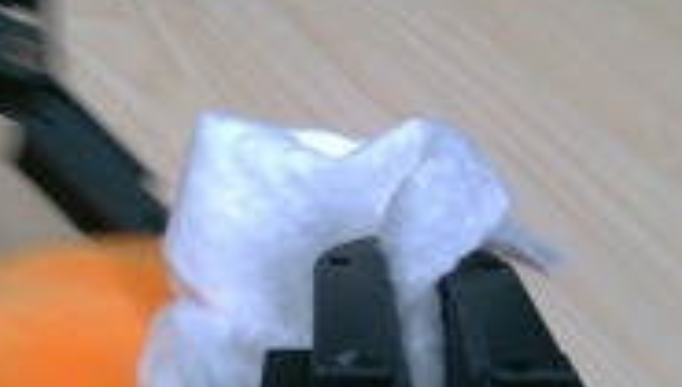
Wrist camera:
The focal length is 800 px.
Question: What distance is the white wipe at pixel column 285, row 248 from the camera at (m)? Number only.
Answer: 0.100

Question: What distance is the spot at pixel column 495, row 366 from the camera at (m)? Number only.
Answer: 0.074

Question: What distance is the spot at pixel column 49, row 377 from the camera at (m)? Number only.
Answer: 0.097

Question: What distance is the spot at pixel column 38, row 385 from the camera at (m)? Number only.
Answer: 0.097

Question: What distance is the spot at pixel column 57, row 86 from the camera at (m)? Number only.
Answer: 0.134

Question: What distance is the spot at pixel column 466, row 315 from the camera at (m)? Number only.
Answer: 0.084

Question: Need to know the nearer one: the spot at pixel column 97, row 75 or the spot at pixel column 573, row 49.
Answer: spot at pixel column 97, row 75

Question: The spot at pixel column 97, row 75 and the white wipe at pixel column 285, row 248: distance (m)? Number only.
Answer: 0.246

